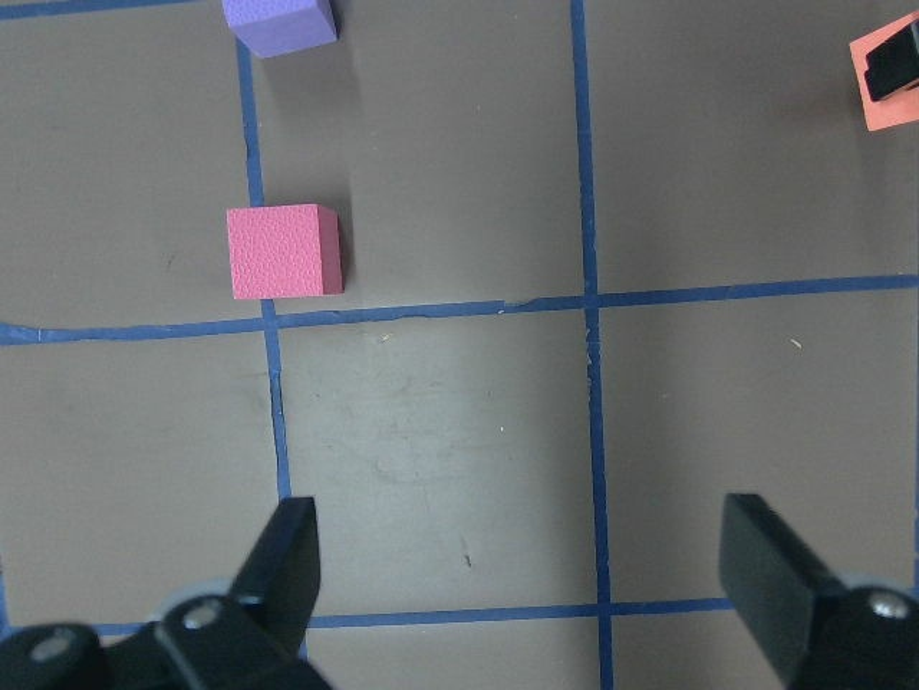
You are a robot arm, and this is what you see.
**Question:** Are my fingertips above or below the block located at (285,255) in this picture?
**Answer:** Below

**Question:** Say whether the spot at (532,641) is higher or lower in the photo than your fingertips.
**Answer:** Lower

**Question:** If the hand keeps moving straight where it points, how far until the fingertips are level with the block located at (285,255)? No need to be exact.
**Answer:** About 0.29 metres

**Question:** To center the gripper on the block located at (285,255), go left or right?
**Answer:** Left

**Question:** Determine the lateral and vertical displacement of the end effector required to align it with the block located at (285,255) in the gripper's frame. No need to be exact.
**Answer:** 0.14 metres to the left, 0.04 metres up

